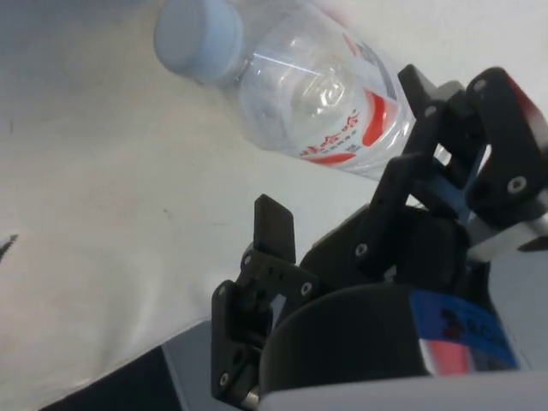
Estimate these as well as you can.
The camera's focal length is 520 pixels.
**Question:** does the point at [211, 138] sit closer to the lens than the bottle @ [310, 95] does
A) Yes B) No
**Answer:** B

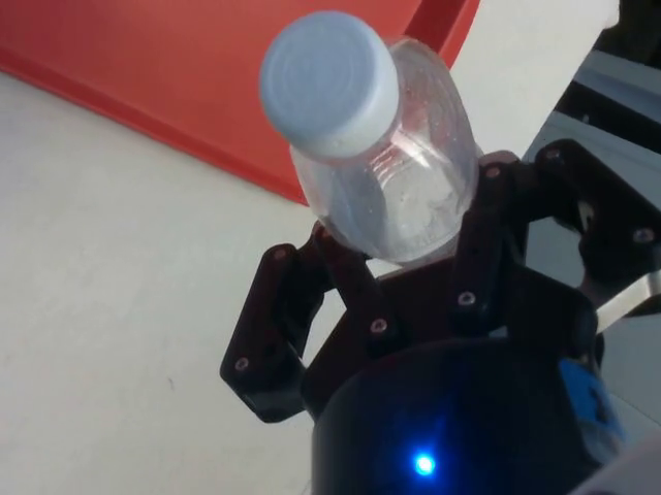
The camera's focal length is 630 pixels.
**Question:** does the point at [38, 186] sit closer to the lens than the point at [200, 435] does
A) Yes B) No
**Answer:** A

